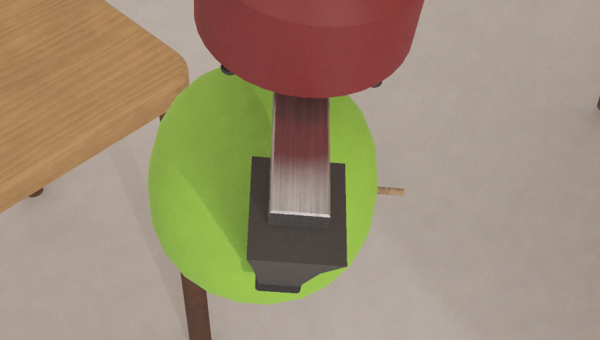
Give me the range from the camera to the spot at [278, 18]. (in mm)
Answer:
around 234 millimeters
what is distance of the spot at [348, 179] to the camera
(in mm)
Answer:
around 303 millimeters
What is the depth value of the spot at [38, 165]? (in mm)
Answer:
around 861 millimeters
Does the camera see the spot at [124, 158] from a shorter distance than the spot at [243, 214]? Write 1 for yes and 0 for no.
Answer:
0
If I drew a straight line from the spot at [348, 179] to the spot at [38, 165], how long would it be? (in mm)
Answer:
around 608 millimeters
Is distance camera to the spot at [443, 280] smaller than 600 millimeters? Write 1 for yes and 0 for no.
Answer:
0
Checking: how far is the spot at [218, 304] from my camera right now? (in mm)
Answer:
around 1321 millimeters
Give me the direct distance from the spot at [443, 280] to the spot at [278, 18]. (in mm)
Answer:
around 1149 millimeters
